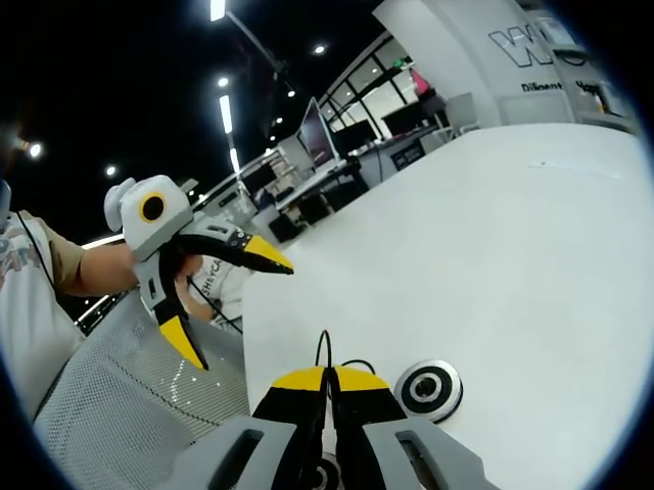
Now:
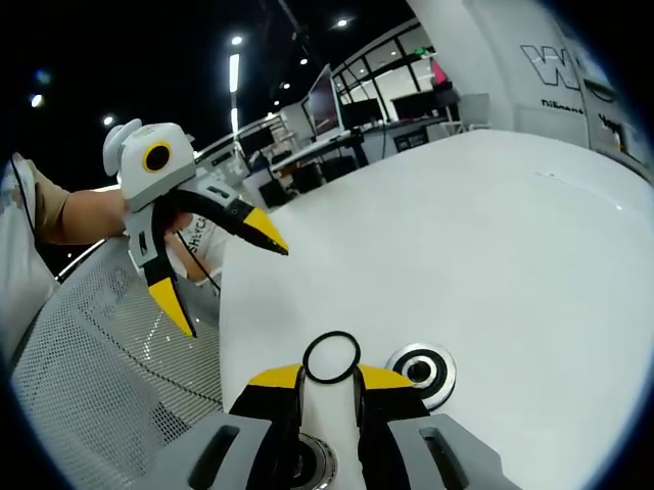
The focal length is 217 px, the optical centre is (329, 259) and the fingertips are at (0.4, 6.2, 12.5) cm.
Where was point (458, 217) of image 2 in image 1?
[459, 230]
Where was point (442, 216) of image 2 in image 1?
[444, 231]
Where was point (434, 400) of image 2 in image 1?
[439, 412]
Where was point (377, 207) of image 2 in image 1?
[383, 232]
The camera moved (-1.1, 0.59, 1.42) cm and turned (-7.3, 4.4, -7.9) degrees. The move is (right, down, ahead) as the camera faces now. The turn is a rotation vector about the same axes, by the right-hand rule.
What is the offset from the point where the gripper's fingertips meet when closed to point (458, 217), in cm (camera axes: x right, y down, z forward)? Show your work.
Same point in image 1: (459, 230)
Lens distortion: too large to triangulate
Depth ≈ 22.9 cm
Right of the camera ≈ 15.9 cm
Down from the camera ≈ -5.1 cm
Offset = (right, down, depth) - fingertips = (15.9, -5.1, 22.9) - (0.4, 6.2, 12.5) = (15.5, -11.3, 10.4) cm
Between the fingers? no
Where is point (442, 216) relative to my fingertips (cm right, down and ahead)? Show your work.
Same point in image 1: (444, 231)
Lens distortion: too large to triangulate
Depth ≈ 24.4 cm
Right of the camera ≈ 14.4 cm
Down from the camera ≈ -5.4 cm
Offset = (right, down, depth) - fingertips = (14.4, -5.4, 24.4) - (0.4, 6.2, 12.5) = (14.0, -11.6, 11.9) cm
Between the fingers? no
